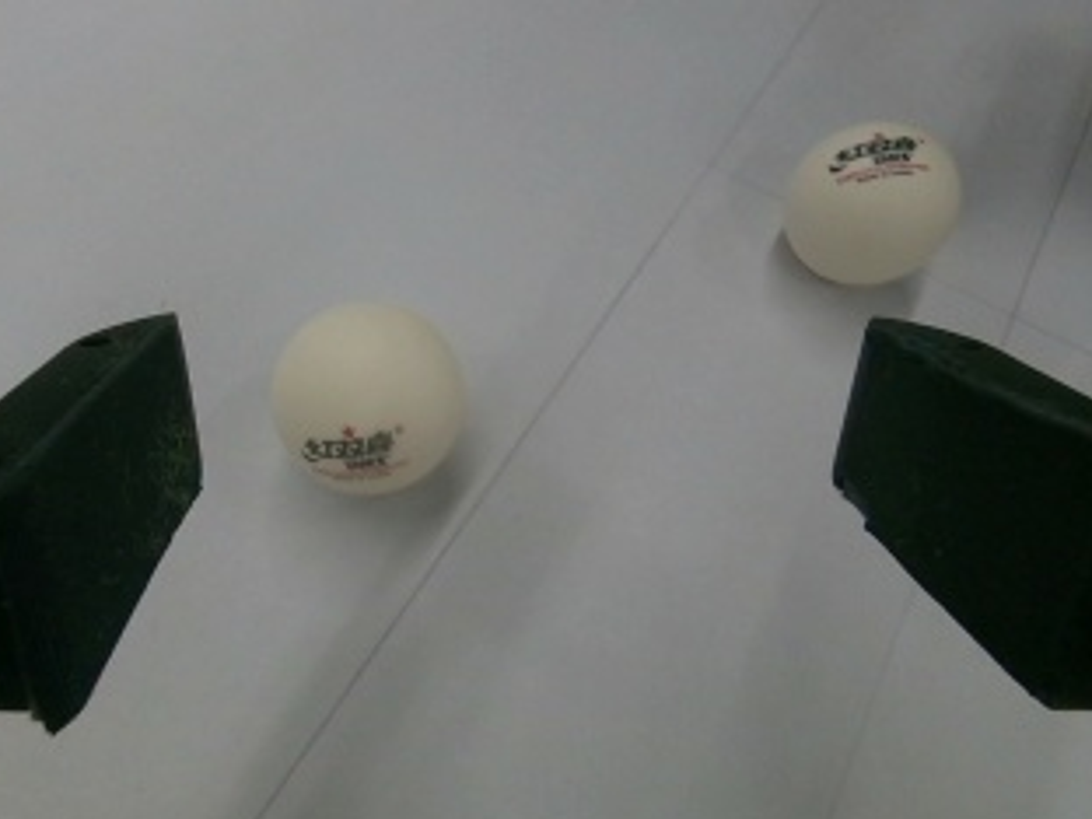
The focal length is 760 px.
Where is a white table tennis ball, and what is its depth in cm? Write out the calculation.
Pixel: (873, 201)
Opposite edges: (873, 124), (873, 281)
Span in the image = 281 - 124 = 157 px
Real span ≈ 3.7 cm
Distance from the camera = focal length · real span / span in the image = 760 · 3.7 / 157 = 17.9 cm
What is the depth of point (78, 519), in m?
0.072
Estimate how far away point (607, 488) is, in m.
0.174
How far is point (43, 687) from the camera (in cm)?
6.8
